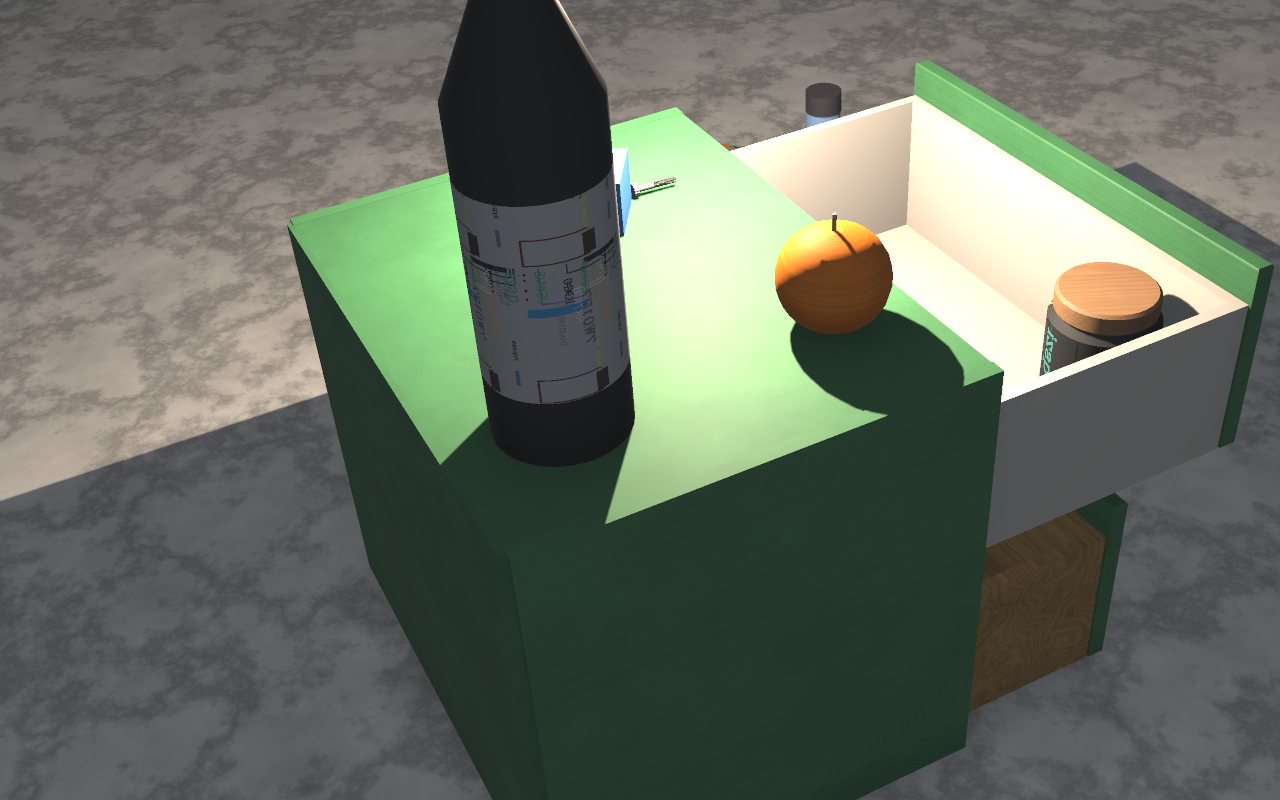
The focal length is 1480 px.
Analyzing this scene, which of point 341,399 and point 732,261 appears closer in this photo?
point 732,261

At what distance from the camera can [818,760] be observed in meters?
0.898

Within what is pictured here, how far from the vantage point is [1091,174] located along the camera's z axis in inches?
38.30

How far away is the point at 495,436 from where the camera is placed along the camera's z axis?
29.87 inches

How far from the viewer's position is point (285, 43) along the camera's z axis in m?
1.958

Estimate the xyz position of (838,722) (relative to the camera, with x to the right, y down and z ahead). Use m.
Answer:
(0.119, 0.193, 0.887)

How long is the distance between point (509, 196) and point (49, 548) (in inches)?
27.81

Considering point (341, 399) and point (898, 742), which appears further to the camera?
point (341, 399)

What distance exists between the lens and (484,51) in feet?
2.058

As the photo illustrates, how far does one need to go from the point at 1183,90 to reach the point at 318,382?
1028 mm

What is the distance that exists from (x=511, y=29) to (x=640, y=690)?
1.163ft

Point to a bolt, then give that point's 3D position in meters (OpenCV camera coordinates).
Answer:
(648, 186), at (0.005, -0.138, 0.955)

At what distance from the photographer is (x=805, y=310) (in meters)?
0.795

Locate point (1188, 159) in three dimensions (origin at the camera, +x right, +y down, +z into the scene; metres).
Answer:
(0.577, -0.253, 1.559)

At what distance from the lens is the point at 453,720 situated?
100.3cm

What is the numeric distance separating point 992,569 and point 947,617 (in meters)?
0.203

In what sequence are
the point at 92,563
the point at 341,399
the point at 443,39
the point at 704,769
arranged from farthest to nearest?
the point at 443,39 > the point at 92,563 > the point at 341,399 > the point at 704,769

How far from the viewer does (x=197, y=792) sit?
98.0 cm
